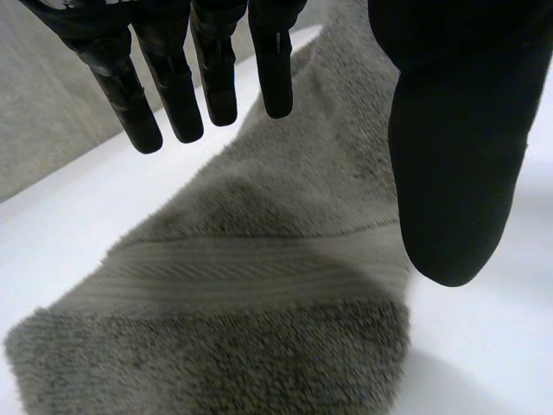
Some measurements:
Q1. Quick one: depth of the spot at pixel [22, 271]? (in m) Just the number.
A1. 0.398

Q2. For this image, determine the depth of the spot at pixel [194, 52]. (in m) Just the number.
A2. 0.794

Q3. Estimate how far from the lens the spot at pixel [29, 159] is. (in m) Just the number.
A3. 0.624

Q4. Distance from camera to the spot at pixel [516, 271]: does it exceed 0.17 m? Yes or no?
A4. yes

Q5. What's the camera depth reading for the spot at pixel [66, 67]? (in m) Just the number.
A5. 0.635

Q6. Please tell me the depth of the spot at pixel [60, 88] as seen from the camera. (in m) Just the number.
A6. 0.636

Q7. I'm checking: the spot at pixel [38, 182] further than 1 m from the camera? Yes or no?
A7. no

